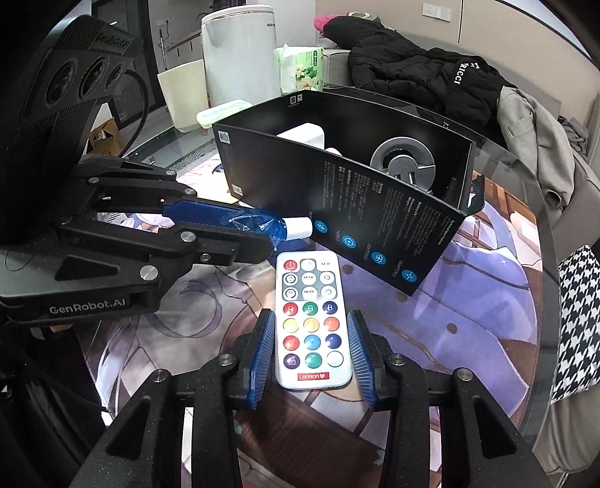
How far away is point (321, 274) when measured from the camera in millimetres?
141

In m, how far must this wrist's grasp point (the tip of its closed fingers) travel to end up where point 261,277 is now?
0.05

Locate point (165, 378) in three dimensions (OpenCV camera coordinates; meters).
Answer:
(-0.052, 0.042, 0.062)

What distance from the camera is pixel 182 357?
11.7 cm

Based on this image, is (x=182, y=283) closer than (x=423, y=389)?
No

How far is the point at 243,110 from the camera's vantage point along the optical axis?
156 mm

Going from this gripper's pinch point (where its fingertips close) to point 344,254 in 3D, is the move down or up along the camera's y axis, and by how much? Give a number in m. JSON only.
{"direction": "up", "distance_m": 0.041}

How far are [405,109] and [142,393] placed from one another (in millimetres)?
569

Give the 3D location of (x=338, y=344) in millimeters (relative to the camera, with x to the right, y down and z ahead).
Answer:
(15, 45, 116)

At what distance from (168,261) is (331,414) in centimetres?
10.7

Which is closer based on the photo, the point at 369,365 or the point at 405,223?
the point at 369,365

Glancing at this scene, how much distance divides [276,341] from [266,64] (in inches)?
17.09

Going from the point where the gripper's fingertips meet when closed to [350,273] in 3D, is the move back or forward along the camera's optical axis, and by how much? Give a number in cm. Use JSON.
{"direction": "forward", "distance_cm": 2.2}

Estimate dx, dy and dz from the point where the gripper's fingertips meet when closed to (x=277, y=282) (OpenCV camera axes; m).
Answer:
(-0.021, -0.023, 0.009)

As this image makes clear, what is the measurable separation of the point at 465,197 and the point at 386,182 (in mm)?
40

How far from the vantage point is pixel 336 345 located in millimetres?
116

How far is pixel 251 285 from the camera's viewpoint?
0.15 m

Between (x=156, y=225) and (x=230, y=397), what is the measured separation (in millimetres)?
184

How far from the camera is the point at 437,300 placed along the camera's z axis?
138 mm

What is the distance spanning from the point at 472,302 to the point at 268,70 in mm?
455

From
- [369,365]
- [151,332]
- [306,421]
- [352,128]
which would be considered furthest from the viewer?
[352,128]

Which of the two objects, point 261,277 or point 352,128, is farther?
point 352,128

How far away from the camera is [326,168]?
0.368 feet

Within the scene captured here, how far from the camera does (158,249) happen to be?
0.08m

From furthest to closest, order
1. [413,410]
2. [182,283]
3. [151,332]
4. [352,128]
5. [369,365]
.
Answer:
[352,128]
[182,283]
[151,332]
[369,365]
[413,410]

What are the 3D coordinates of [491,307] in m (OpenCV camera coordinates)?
(0.137, 0.036, 0.132)

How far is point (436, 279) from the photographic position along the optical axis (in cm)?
14.8
